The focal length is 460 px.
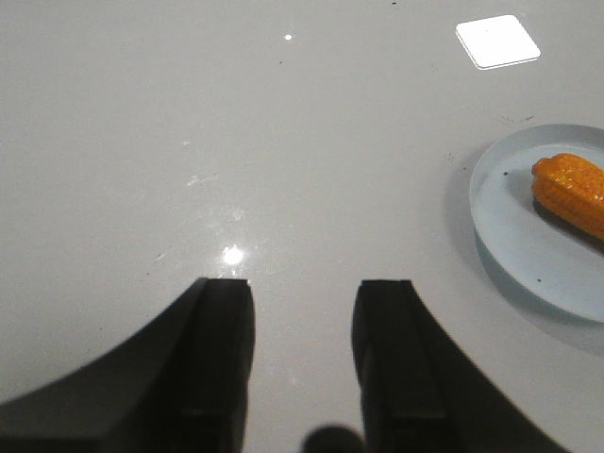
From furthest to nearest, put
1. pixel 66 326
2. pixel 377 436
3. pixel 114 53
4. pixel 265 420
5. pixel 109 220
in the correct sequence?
pixel 114 53 > pixel 109 220 > pixel 66 326 > pixel 265 420 > pixel 377 436

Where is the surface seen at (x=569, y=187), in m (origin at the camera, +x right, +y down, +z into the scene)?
(0.206, -0.014, 0.360)

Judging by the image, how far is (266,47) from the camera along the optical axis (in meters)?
0.530

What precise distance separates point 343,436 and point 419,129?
0.924 feet

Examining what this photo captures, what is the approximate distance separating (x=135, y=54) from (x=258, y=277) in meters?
0.324

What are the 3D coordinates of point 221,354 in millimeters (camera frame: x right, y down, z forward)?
(-15, 28, 88)

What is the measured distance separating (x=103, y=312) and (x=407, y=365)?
33.2 cm

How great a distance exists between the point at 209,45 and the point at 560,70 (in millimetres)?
382

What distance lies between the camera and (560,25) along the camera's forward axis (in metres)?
0.527

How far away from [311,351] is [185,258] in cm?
13.0

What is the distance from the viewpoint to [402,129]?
0.452 meters

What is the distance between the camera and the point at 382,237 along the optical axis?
387 millimetres

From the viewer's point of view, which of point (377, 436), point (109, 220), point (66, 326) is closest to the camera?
point (377, 436)

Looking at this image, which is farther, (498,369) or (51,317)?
(51,317)

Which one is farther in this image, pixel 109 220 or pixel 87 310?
pixel 109 220

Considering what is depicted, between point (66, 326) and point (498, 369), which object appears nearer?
point (498, 369)

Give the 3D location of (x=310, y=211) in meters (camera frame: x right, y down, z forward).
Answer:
(0.007, 0.006, 0.404)

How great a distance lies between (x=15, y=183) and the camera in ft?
1.436

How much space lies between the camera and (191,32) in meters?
0.553

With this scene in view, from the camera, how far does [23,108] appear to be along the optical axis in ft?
1.622

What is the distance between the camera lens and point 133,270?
1.250ft

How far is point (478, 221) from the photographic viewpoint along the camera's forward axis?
37.2cm

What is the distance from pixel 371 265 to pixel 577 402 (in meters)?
0.165
